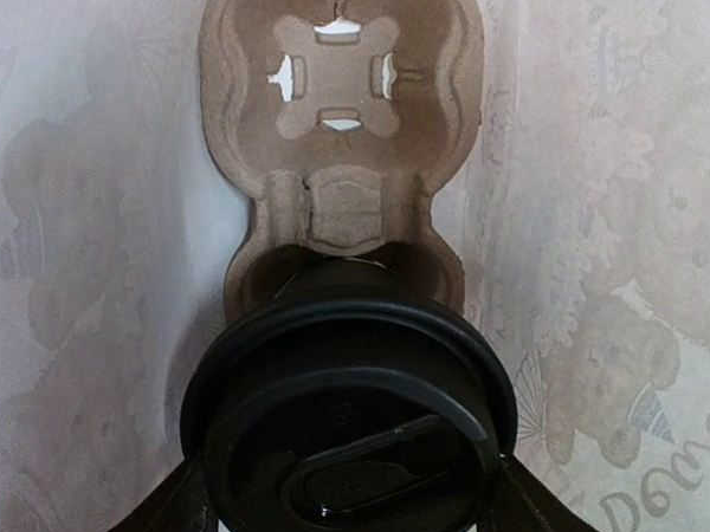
Please tell me the depth of point column 477, row 508 as seen from the camera. I need it in inches. A rough figure will do.

3

Depth reading at point column 406, row 412? I need it in inches. A rough figure will do.

3

Estimate depth: point column 573, row 531. I need it in inches. A rough figure will do.

2

Depth to point column 297, row 485, please. I need it in inches. A rough figure will do.

3

Checking: how far is point column 383, row 403 from point column 405, row 498? I need it in inches. A rough figure will do.

1

